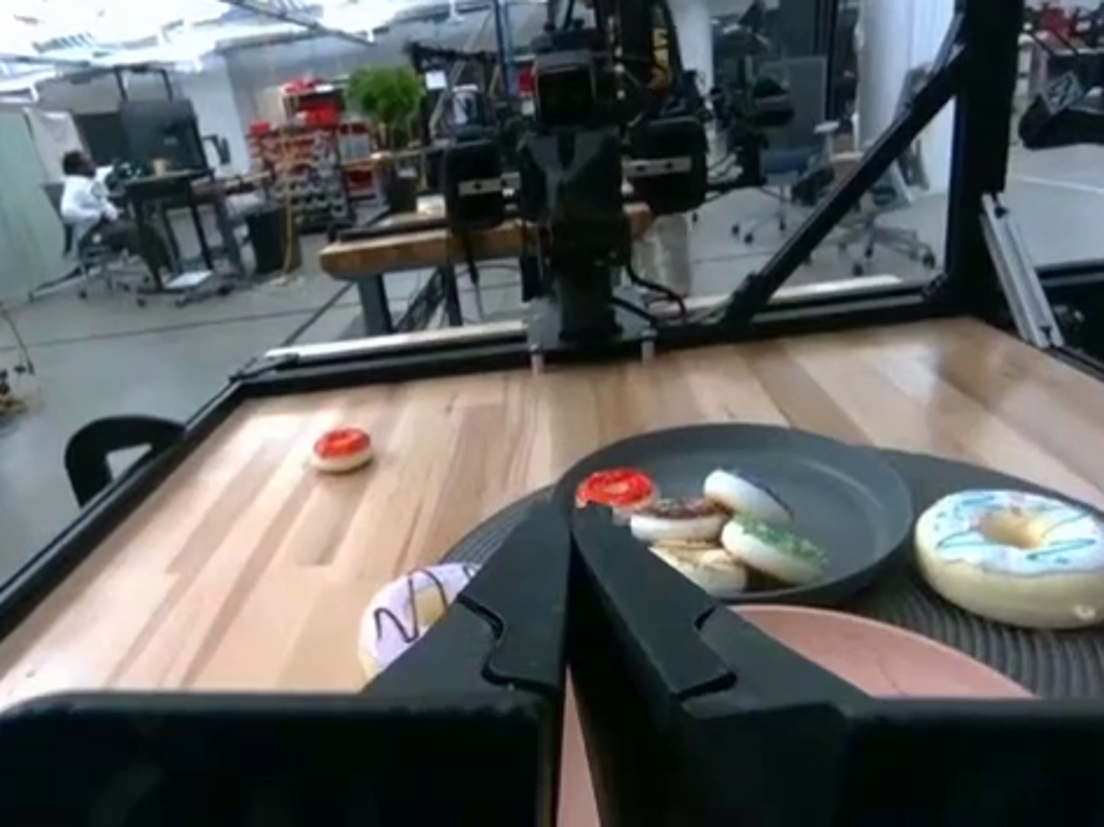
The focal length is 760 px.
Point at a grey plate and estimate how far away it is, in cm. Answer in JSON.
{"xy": [834, 481], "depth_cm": 45.7}
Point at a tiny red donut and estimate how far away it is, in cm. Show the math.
Pixel: (618, 488)
Edge pixels: (578, 488), (653, 488)
Size in pixels = 653 - 578 = 75 px
Actual size: about 4.6 cm
Depth = focal length * actual size / size in pixels = 760 * 4.6 / 75 = 46.6 cm
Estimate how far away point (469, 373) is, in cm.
75.8
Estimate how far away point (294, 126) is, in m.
4.503
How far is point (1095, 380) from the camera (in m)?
0.548
